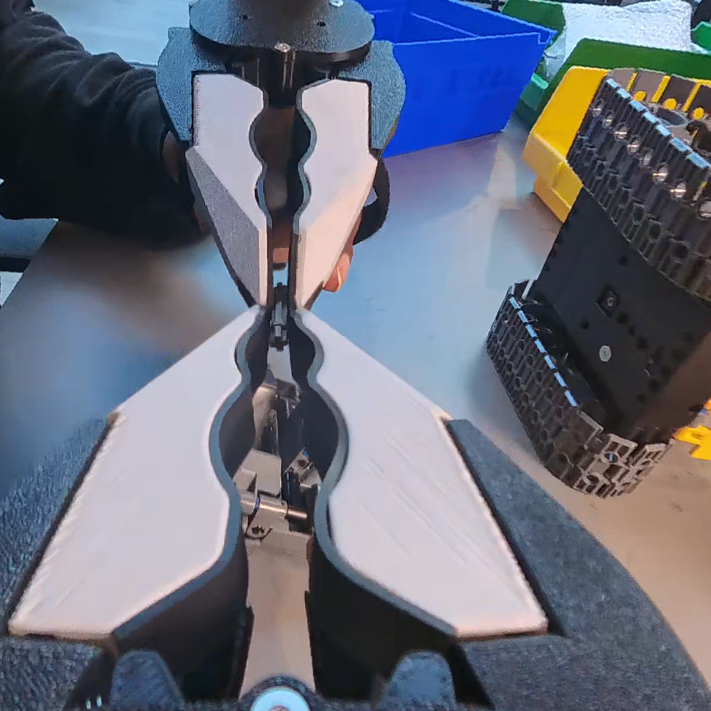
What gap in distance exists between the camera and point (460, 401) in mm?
302

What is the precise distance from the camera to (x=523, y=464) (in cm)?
27.8

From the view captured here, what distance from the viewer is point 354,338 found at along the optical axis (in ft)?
1.070

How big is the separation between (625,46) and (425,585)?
27.90 inches

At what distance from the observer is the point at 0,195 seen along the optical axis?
34.3 centimetres

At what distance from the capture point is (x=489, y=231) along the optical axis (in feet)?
1.525

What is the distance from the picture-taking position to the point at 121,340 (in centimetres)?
28.4

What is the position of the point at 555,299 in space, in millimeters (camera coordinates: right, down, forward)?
(99, -29, 297)

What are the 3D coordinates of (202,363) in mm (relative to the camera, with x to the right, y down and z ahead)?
(-32, 2, 107)

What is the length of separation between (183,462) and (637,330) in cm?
21.3

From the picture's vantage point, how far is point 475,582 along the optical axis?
0.232 feet

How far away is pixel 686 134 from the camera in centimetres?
25.6

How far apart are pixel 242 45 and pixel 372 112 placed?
55 mm

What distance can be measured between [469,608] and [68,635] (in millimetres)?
47

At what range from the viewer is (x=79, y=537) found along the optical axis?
6.9 cm

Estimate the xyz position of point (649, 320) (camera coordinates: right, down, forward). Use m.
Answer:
(0.114, -0.014, 0.235)
